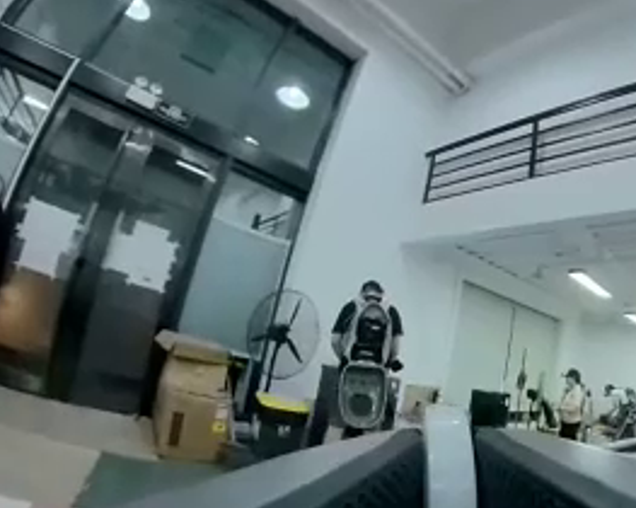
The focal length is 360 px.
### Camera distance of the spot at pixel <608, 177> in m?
2.17

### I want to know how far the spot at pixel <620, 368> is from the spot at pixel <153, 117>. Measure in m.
7.62

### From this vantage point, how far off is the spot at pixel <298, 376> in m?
3.36

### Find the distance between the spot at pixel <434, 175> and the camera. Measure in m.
4.35

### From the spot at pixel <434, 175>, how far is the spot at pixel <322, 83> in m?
1.81

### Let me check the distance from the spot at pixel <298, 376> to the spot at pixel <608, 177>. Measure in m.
3.16

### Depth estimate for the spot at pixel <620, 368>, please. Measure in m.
4.79

